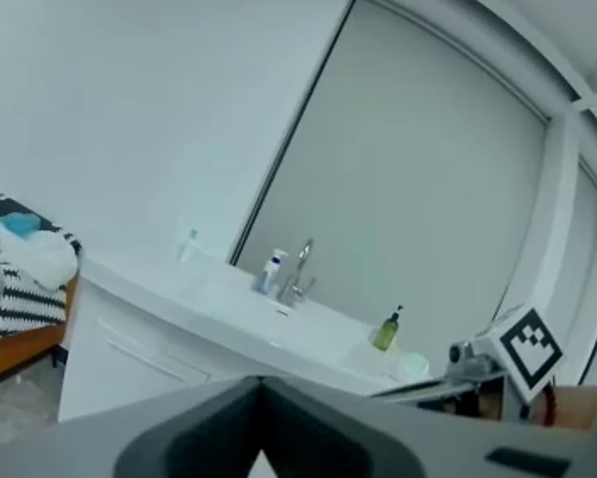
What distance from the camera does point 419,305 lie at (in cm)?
128.1

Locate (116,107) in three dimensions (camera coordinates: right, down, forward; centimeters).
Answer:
(-77.3, -59.1, 88.0)

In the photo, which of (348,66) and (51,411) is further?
(348,66)

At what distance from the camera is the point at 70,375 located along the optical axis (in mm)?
442

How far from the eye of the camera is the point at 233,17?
0.946m

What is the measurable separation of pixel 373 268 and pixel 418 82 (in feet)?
3.440

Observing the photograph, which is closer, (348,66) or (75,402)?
(75,402)

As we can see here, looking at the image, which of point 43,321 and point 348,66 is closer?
point 43,321

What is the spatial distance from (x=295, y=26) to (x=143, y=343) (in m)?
1.357

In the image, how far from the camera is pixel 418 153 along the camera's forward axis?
1257 millimetres

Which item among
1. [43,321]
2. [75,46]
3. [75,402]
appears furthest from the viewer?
[75,46]

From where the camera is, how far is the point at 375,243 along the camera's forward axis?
4.050 ft

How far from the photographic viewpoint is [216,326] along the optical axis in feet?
1.529

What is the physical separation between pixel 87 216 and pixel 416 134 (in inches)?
63.79

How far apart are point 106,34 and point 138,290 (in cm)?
134.6

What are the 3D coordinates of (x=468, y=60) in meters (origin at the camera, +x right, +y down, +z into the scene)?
(1.097, -1.121, 1.309)

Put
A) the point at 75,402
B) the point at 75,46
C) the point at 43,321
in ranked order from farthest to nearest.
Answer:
the point at 75,46
the point at 43,321
the point at 75,402

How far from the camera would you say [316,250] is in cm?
119.4

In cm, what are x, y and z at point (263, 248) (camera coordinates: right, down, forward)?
(-15.9, 4.2, 116.0)

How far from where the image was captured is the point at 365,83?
121.3cm

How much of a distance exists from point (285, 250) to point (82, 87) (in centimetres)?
125.7

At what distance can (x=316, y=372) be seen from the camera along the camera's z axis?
495mm

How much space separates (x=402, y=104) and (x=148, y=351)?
1515mm
